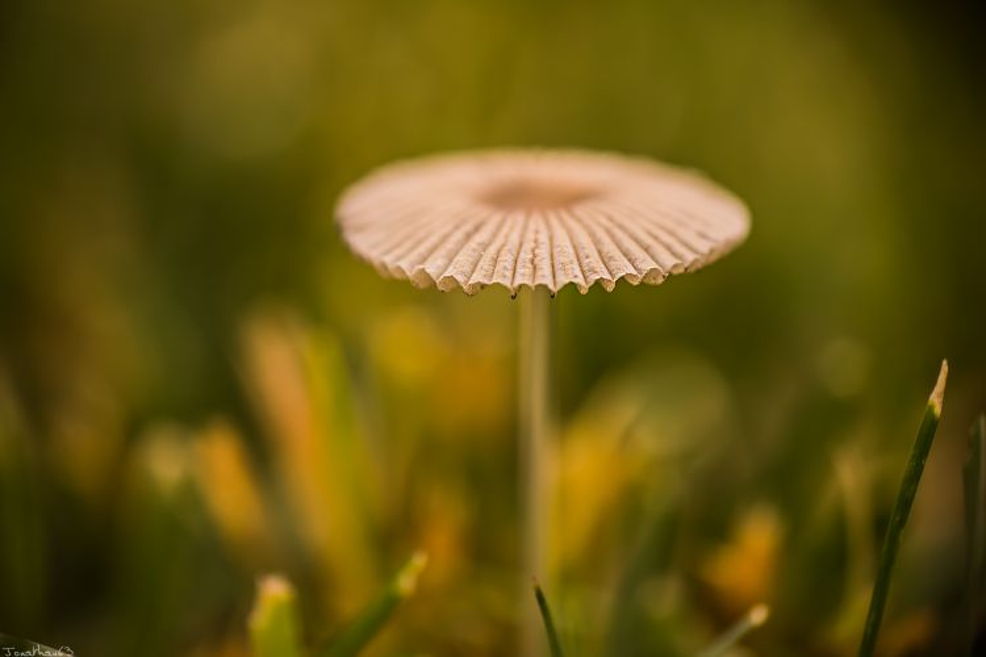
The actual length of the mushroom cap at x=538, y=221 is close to 21 millimetres.
